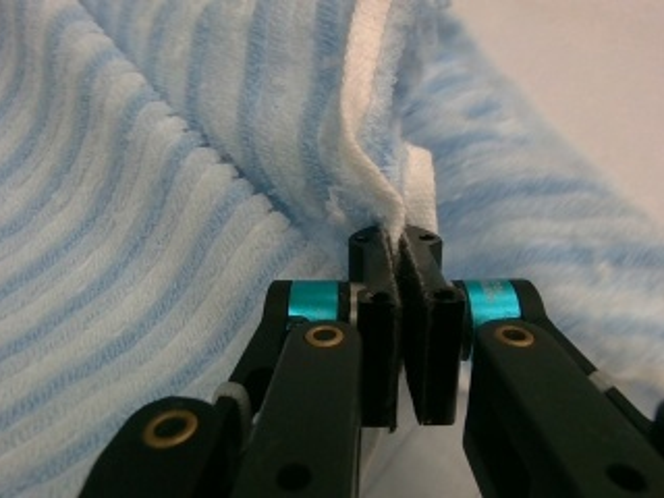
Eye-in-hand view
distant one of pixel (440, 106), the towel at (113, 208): pixel (440, 106)
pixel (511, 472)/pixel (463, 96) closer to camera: pixel (511, 472)
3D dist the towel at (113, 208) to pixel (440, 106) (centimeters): 11.9
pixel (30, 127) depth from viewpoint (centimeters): 15.4
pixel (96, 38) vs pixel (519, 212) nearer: pixel (519, 212)
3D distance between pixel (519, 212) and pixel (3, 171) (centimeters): 15.9
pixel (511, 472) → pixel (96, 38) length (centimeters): 18.3
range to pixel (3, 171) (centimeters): 14.2
